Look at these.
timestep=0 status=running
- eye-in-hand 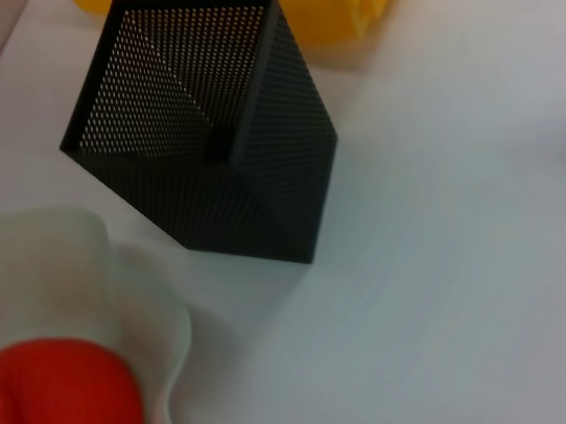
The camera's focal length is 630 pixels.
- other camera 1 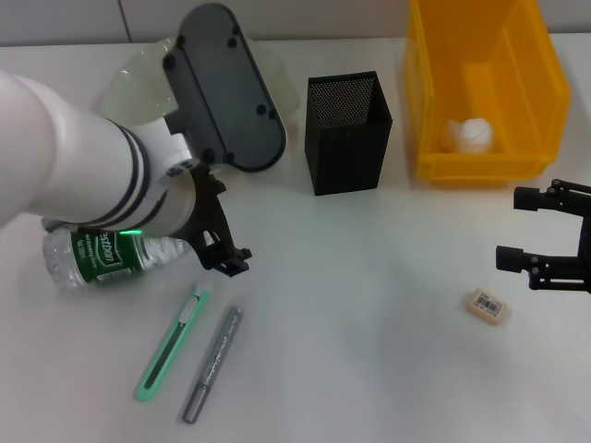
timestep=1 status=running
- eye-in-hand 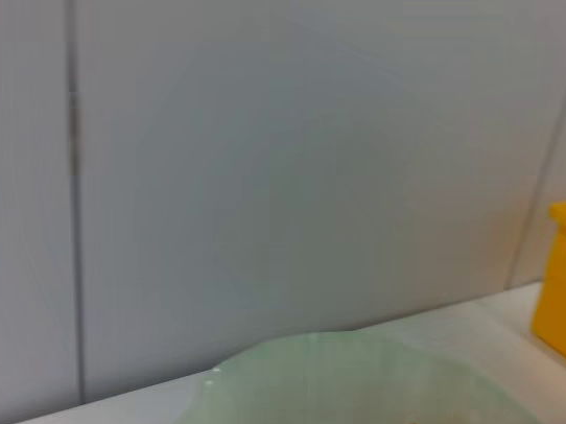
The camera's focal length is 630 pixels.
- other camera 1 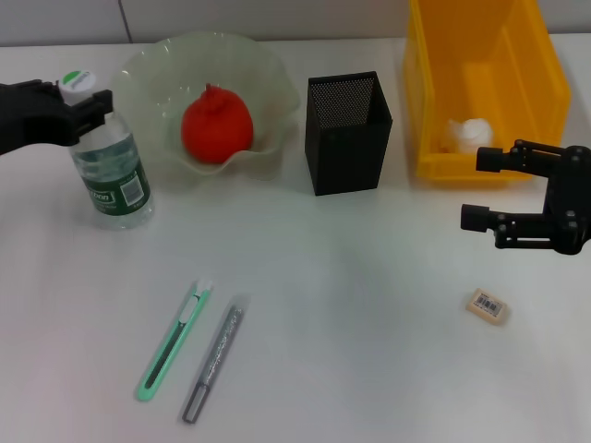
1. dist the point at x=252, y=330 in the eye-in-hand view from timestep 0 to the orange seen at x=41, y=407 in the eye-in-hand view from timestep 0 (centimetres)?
Just about 9.8 centimeters.
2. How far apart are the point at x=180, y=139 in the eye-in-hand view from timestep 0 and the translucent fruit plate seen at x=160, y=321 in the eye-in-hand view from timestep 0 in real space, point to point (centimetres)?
Around 9.1 centimeters.
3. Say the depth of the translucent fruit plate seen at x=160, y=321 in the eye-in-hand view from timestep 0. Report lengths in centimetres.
I'd estimate 27.8 centimeters.
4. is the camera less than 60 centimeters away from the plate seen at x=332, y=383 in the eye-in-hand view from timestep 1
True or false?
True.
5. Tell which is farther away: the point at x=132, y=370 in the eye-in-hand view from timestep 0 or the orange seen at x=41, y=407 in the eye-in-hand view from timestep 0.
It would be the point at x=132, y=370 in the eye-in-hand view from timestep 0.
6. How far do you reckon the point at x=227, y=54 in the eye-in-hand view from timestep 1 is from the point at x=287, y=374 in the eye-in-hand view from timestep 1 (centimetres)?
I get 20.1 centimeters.
